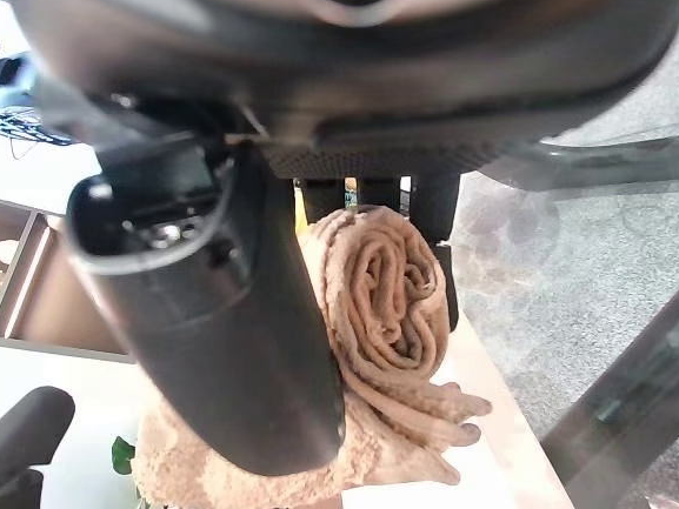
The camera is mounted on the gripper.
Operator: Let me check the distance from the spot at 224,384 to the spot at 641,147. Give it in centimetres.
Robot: 73.5 cm
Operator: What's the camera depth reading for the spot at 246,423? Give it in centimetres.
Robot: 7.9 cm
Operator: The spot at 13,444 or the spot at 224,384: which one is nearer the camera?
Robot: The spot at 224,384
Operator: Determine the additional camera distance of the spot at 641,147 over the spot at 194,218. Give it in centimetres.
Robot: 51.2 cm
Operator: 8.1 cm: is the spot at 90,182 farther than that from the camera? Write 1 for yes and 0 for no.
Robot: 0
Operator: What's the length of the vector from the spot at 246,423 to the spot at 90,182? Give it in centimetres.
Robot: 5.7 cm
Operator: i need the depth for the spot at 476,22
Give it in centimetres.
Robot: 4.3 cm
